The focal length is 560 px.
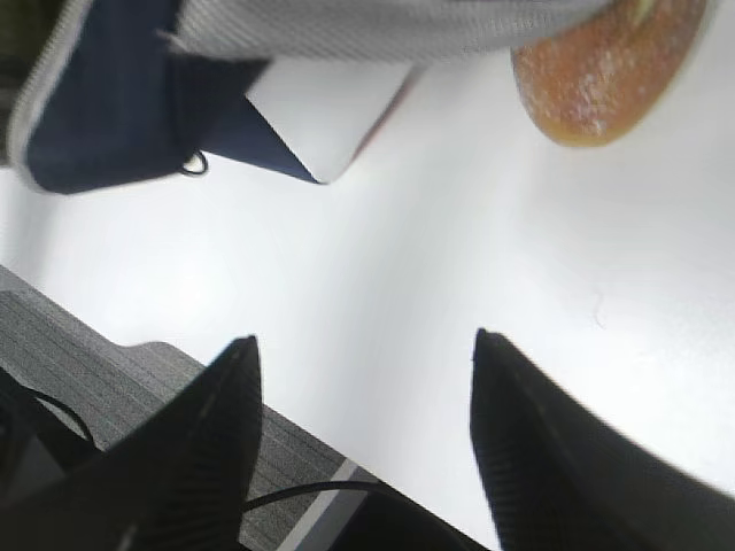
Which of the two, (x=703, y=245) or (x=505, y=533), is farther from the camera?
(x=703, y=245)

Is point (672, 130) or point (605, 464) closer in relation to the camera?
point (605, 464)

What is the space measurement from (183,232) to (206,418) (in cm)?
31.5

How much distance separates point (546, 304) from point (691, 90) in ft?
0.340

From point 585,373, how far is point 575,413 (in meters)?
0.172

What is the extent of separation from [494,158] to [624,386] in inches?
4.51

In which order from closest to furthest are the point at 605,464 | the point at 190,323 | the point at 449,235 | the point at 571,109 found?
1. the point at 605,464
2. the point at 571,109
3. the point at 449,235
4. the point at 190,323

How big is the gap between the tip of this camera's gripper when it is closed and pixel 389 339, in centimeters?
17.6

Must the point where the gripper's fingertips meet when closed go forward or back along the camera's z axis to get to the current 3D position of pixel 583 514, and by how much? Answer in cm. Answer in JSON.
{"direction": "back", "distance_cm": 5.6}

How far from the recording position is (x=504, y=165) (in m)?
0.263

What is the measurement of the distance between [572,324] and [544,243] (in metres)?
0.037

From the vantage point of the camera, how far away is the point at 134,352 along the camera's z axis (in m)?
1.647

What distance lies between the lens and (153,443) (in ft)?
0.257

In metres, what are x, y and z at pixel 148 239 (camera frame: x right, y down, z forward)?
(-0.156, -0.011, 0.400)

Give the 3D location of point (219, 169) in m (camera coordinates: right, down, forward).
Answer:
(-0.097, -0.055, 0.363)

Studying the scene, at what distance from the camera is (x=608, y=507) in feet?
0.205

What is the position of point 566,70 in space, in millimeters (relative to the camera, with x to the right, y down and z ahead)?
(66, -62, 191)

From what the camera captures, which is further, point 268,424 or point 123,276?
point 268,424

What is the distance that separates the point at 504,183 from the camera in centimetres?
26.4

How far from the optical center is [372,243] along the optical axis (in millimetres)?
301

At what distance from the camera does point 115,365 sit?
169.8 centimetres

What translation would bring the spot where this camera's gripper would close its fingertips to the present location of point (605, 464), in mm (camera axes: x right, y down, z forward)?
(31, 1, -49)

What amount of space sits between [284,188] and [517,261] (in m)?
0.146

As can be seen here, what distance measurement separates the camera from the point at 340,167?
295mm

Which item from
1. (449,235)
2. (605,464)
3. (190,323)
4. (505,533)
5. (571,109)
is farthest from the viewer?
(190,323)

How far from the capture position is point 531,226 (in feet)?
0.843

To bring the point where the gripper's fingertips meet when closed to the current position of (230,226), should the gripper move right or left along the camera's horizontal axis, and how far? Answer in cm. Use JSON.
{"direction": "left", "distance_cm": 8.8}
